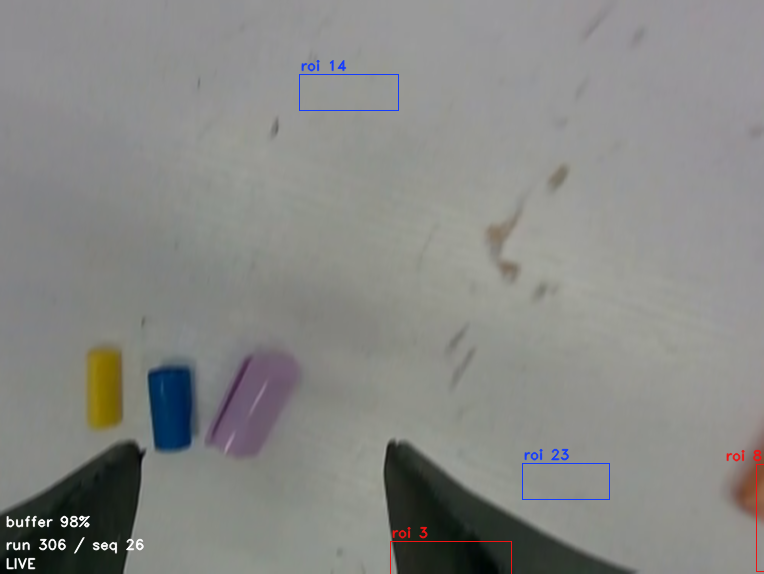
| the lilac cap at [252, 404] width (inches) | 0.9 |
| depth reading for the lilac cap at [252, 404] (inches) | 8.7 |
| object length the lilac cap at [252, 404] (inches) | 1.7 |
